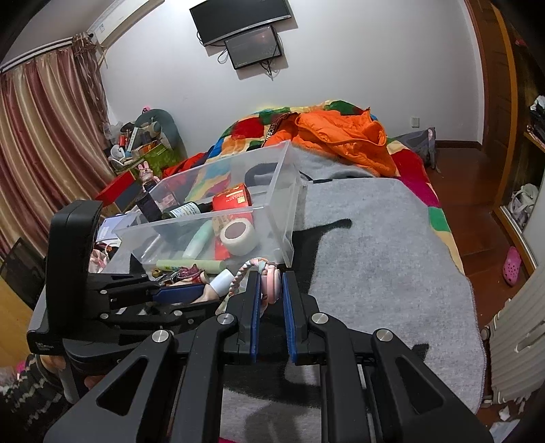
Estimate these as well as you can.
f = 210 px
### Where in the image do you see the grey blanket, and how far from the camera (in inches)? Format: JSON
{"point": [392, 256], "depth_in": 6.8}

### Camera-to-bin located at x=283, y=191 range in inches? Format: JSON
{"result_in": 8.3}

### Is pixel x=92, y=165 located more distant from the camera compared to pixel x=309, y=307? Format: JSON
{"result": true}

